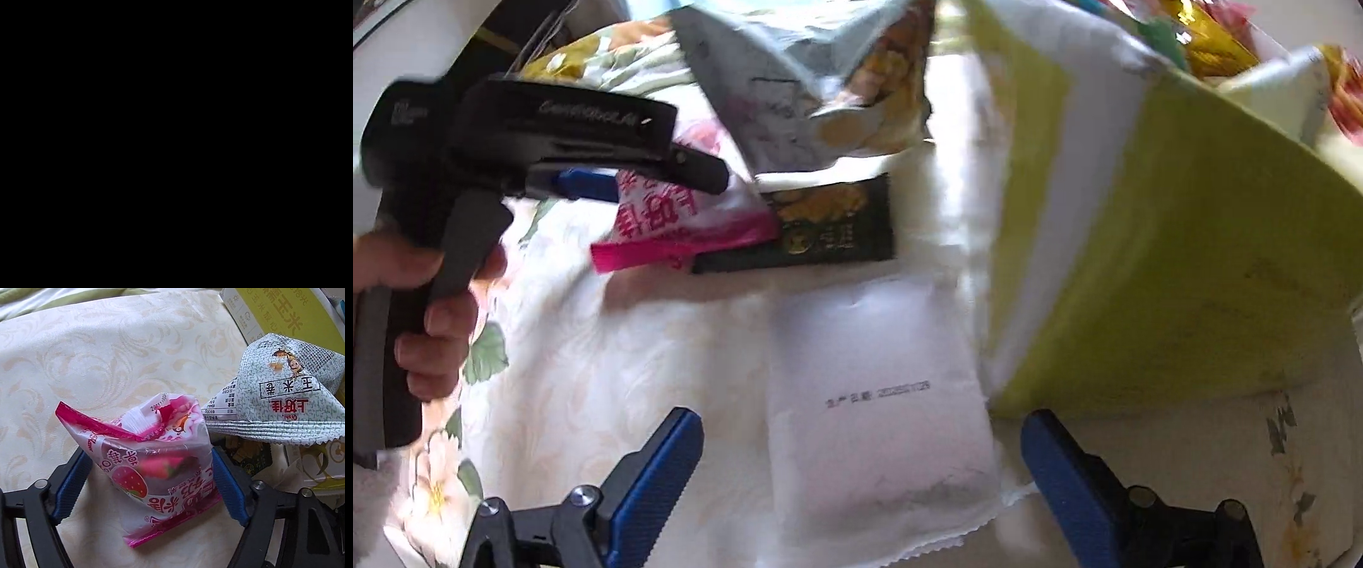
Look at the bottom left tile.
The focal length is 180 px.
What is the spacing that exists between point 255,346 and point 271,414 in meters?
0.055

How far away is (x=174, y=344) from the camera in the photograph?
0.179 metres

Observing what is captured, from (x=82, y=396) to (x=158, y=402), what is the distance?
0.067m

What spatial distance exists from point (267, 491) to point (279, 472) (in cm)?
15.3

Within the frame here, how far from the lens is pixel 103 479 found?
0.129 meters

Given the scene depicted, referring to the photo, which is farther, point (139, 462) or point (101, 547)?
point (101, 547)

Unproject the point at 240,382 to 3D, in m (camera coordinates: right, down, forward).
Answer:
(0.045, -0.028, 0.111)

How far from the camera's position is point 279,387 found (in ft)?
0.292

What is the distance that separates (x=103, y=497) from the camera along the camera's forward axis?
126 millimetres

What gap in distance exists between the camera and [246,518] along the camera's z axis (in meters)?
0.068

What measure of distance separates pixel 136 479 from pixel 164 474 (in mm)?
15

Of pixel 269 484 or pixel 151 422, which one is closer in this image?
pixel 151 422

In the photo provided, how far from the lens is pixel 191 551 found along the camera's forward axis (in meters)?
0.142

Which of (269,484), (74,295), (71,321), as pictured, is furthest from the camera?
(74,295)

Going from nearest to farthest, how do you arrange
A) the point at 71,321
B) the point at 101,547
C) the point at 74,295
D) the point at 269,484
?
the point at 101,547 → the point at 71,321 → the point at 269,484 → the point at 74,295

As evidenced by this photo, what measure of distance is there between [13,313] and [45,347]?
1.334 feet

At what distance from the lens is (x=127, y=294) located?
397 mm

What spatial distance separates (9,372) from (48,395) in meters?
0.050

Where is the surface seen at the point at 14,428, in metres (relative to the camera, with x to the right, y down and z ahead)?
(-0.125, 0.006, 0.106)

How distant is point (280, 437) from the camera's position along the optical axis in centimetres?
8.9

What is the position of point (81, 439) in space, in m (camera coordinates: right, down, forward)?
(-0.047, 0.007, 0.086)

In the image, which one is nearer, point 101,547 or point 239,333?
point 101,547

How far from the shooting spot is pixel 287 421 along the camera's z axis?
0.287 ft
